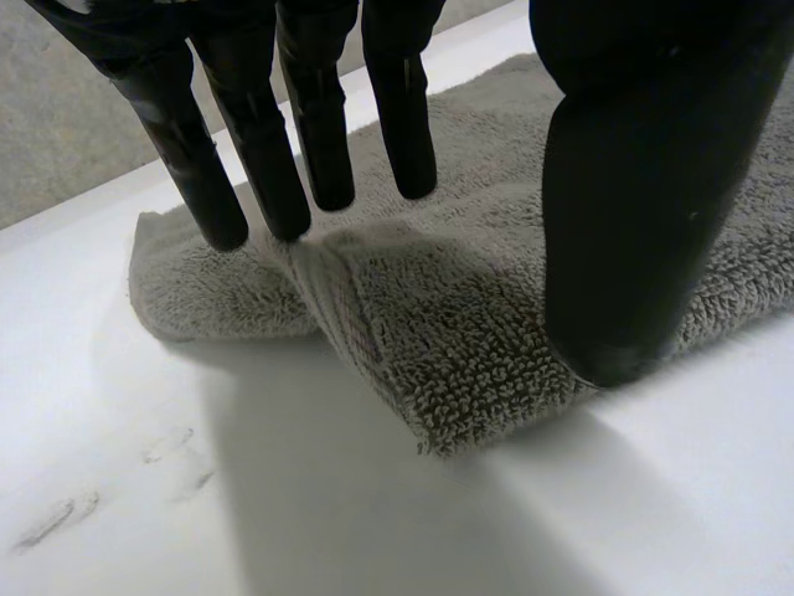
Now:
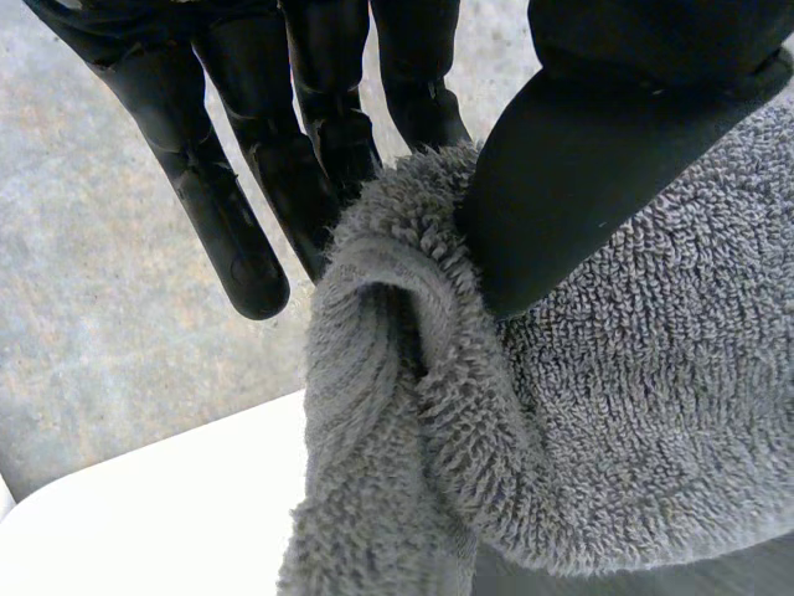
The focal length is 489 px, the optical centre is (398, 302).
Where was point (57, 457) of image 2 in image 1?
out of view
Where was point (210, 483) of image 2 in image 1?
[63, 232]
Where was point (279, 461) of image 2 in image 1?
[136, 202]
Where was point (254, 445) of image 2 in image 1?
[112, 200]
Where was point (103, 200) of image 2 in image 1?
out of view
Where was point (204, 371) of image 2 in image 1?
[39, 141]
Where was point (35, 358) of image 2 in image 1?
out of view
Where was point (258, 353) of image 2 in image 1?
[100, 116]
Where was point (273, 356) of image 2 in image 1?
[120, 120]
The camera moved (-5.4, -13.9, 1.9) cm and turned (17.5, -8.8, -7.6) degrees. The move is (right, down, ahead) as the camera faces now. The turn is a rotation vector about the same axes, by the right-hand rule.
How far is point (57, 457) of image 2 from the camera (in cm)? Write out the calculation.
Match in image 1: out of view, so can't triangulate
Depth by eye ≈ 60.1 cm
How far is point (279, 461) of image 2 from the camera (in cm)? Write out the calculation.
Match in image 1: (136, 202)
Lens distortion: small
With the camera's turn undone = (136, 202) rotated by (-17.5, 8.8, 7.6) degrees = (235, 328)
Shift in y = 328 − 461 = -133 px
Pixels from centre = 328 − 302 = 26 px
Depth = (focal length × move down − pixels from centre × move ahead) ÷ shift = (489 × (-13.9) − 26 × 1.9) ÷ (-133) = (-6797.1 − 49.4) ÷ (-133) = -6846.5 ÷ (-133) = 51.5 cm
